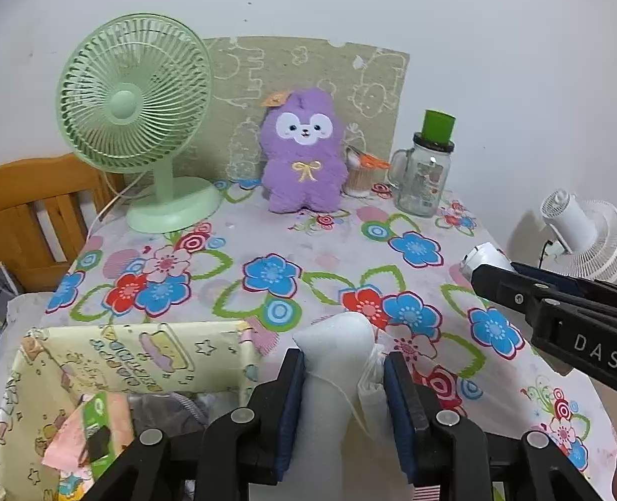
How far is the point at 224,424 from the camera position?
0.233ft

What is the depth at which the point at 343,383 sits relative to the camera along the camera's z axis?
0.325 ft

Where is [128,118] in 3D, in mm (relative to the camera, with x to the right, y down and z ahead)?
(-217, -160, 296)

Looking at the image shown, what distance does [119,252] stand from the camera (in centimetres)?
39.8

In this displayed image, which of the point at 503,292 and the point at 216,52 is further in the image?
the point at 216,52

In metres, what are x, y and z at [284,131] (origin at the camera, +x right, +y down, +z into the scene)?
(-0.042, -0.192, 0.470)

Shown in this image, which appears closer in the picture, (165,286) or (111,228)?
(165,286)

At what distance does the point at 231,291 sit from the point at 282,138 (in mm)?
260

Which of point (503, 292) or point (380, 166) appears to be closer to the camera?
point (503, 292)

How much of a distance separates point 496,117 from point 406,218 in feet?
1.155

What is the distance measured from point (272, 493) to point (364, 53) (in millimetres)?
606

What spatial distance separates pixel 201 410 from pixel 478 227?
544 millimetres

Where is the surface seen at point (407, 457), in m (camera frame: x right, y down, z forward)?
(0.024, 0.053, 0.063)

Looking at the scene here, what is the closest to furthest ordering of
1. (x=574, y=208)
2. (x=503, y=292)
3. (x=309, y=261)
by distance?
(x=503, y=292)
(x=309, y=261)
(x=574, y=208)

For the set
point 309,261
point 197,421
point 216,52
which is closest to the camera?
point 197,421

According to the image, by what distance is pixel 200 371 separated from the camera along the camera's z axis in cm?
20.5

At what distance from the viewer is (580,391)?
23.3 cm

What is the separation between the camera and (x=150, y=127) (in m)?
0.318

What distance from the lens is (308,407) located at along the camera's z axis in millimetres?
93

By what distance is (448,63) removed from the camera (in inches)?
19.04

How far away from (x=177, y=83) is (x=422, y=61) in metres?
0.444

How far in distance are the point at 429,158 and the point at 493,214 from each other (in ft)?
1.273

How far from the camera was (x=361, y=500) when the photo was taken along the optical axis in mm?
77
